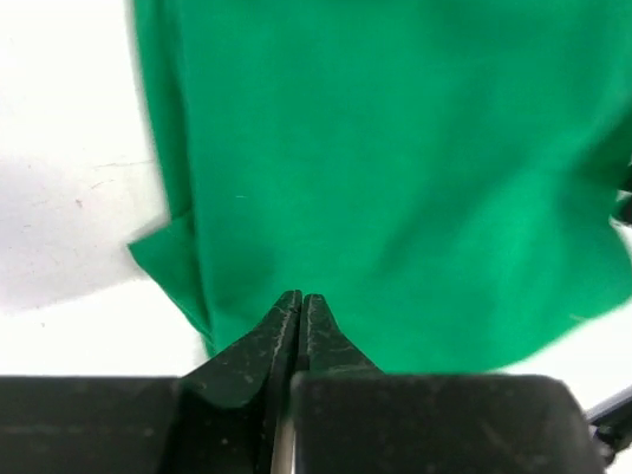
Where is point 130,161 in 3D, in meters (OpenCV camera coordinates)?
(-0.058, -0.024, 0.146)

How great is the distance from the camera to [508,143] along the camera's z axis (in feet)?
0.62

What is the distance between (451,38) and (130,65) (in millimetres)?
105

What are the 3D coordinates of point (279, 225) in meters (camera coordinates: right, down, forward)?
(-0.013, -0.004, 0.169)

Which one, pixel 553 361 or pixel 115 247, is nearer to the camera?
pixel 115 247

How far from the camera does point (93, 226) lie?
0.15 metres

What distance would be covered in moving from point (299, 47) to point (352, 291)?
99 millimetres

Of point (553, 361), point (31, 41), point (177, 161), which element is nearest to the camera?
point (31, 41)

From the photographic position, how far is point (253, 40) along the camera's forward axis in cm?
13.8

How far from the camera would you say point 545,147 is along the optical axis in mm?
193

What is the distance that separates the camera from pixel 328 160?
166 mm

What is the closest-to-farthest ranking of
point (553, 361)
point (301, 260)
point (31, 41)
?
1. point (31, 41)
2. point (301, 260)
3. point (553, 361)

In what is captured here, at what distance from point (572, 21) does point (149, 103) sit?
152 millimetres

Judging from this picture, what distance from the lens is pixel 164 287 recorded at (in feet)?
0.54

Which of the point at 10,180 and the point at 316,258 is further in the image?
the point at 316,258

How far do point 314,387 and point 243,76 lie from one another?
0.12 metres

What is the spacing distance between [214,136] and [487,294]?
14.7 cm

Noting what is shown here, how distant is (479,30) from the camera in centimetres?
16.1

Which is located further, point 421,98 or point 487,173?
point 487,173

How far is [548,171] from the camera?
20.3 cm

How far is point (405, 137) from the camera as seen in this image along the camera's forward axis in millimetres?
173

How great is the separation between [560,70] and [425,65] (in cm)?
5.9

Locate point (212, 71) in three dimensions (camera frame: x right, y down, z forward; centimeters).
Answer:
(-3.0, -4.8, 13.7)
